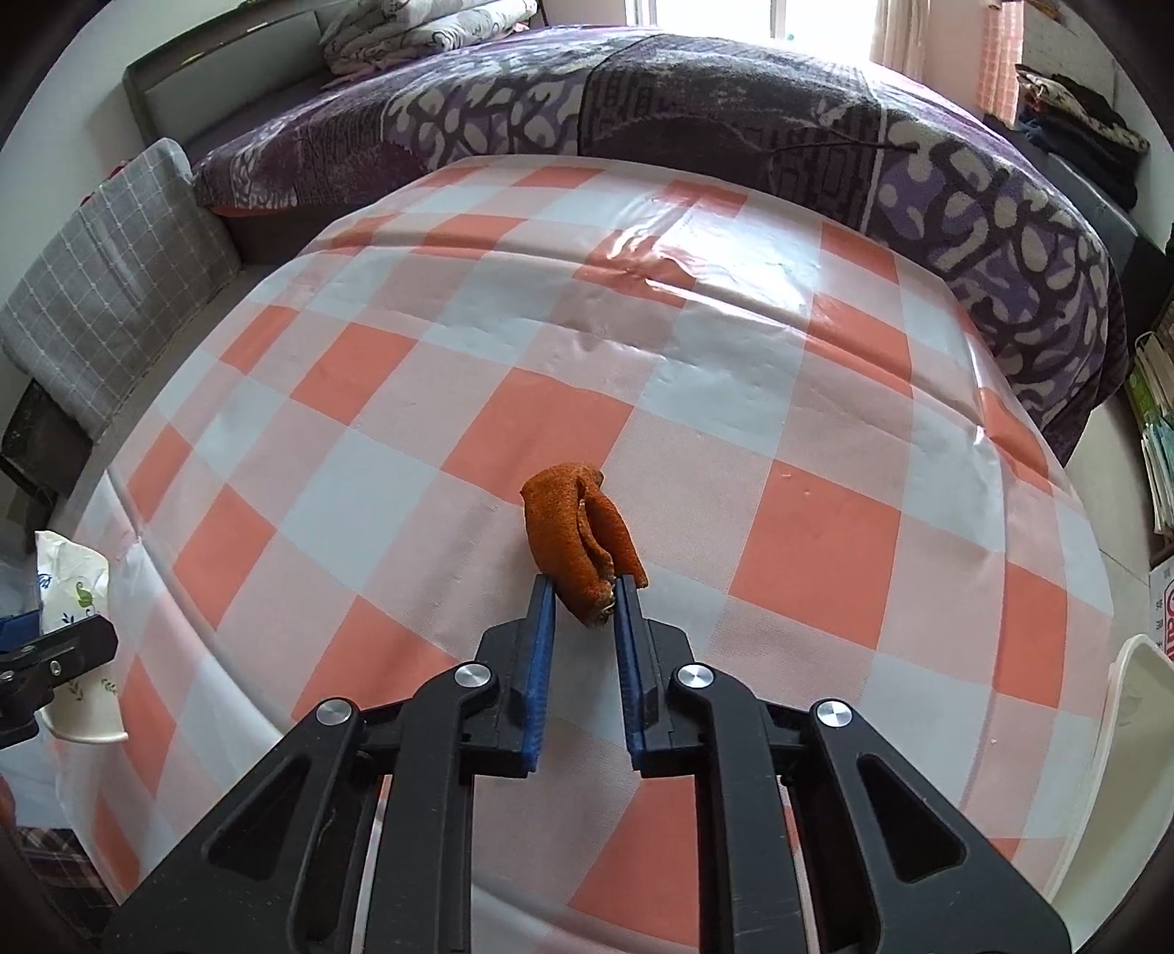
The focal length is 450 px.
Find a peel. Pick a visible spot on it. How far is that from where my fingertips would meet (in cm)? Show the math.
Where the fingertips would meet: at (591, 604), depth ≈ 12.9 cm
Peel: at (580, 536), depth ≈ 11.6 cm
Ahead = object depth − fingertip depth = 11.6 − 12.9 = -1.3 cm
Right of the fingertips ≈ -0.3 cm
Down from the fingertips ≈ -2.2 cm
Total distance = √(ahead² + right² + down²) = √((-1.3)² + (-0.3)² + (-2.2)²) = 2.6 cm
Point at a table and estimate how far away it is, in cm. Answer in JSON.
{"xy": [808, 529], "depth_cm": 14.3}
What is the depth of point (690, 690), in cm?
7.1
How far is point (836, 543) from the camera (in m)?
0.139
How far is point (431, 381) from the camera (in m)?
0.189
